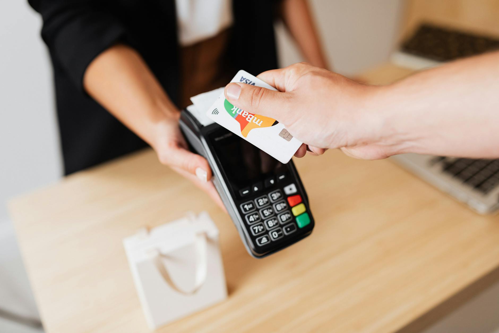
**Work out how far the card payment terminal is from the camera's viewpoint. Report lengths in inches. No need to be exact. Leave out the unit.**
17

**Distance of the card payment terminal at (252, 187) relative to the spot at pixel (439, 139)? Report lengths in inches. No need to be exact. Leave out the unit.**
7

**Distance from the credit card at (255, 124) to the spot at pixel (75, 2)? Report lengths in inches. No need to be exact. Leave out the unit.**
13

**Can you tell if the credit card is more than 10 inches away from the camera? True or false?**
True.

**Measure the spot at pixel (28, 240) to the spot at pixel (344, 236), straight line. Report lengths in inches. No need to be exact. Leave out the unit.**
14

